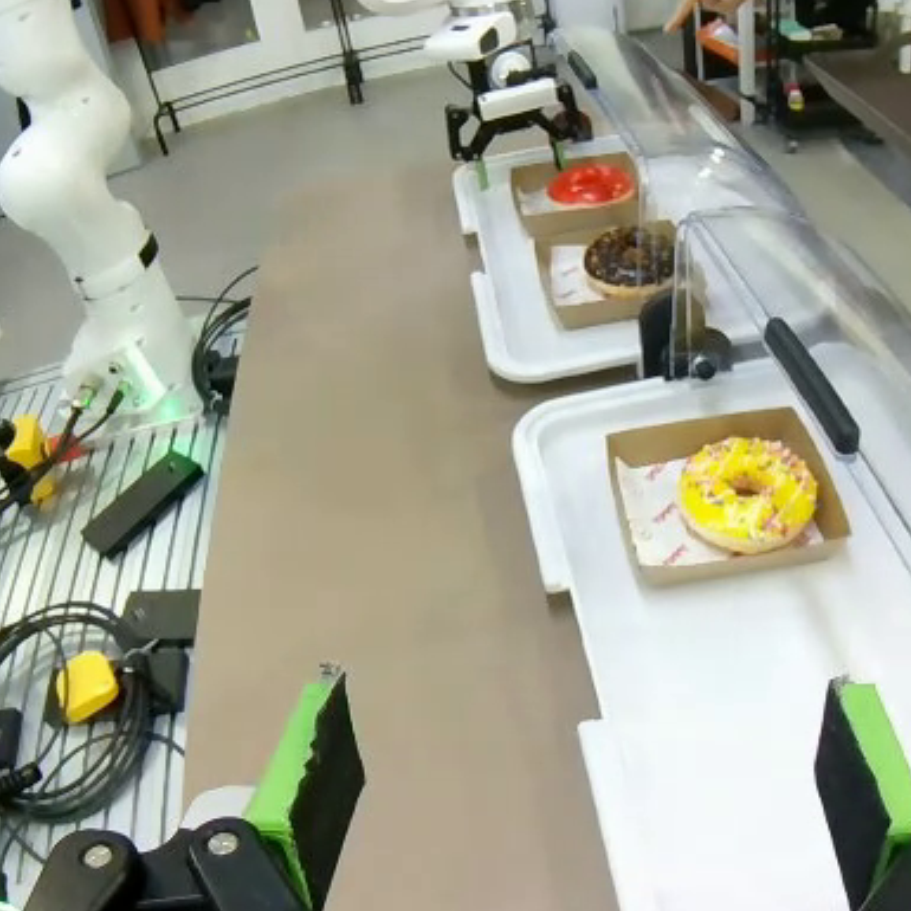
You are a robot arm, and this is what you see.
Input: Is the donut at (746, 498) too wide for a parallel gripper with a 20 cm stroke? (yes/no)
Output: No.
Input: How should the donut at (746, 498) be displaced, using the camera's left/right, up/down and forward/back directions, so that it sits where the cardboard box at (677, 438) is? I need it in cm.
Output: Left by 3.7 cm, up by 4.1 cm and forward by 6.1 cm.
